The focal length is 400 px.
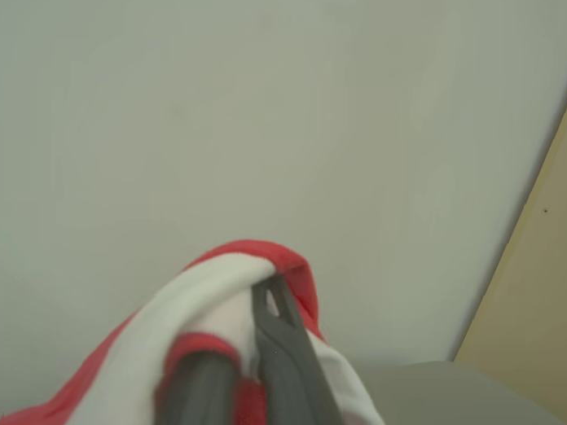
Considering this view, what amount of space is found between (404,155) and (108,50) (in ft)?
1.505

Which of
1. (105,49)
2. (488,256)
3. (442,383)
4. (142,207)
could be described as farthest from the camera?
(488,256)

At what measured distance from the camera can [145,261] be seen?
50.7 centimetres

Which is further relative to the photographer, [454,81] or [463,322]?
[463,322]

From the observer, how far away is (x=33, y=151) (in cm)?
41.1

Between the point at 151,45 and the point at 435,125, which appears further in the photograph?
the point at 435,125

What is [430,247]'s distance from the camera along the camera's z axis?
785mm

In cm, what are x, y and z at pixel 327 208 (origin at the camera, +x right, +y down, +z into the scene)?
(6.8, -0.6, 62.6)

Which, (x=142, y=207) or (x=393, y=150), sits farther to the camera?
(x=393, y=150)

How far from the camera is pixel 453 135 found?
28.16 inches

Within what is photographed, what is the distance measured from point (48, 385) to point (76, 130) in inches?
13.08

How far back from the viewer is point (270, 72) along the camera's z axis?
1.698ft

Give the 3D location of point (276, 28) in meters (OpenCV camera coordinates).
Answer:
(-0.009, -0.222, 0.504)

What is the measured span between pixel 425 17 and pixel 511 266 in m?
0.477

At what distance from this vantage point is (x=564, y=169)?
702 mm

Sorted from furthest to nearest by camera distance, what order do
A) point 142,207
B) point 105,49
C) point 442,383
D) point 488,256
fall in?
1. point 488,256
2. point 442,383
3. point 142,207
4. point 105,49

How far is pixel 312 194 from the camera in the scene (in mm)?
602

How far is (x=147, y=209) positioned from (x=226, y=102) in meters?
0.165

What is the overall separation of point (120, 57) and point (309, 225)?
13.36 inches

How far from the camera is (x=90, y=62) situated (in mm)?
417

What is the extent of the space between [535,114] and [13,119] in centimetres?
82.9

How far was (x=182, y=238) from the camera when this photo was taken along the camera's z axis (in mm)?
523

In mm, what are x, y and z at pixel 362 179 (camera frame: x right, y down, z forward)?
(123, -51, 642)
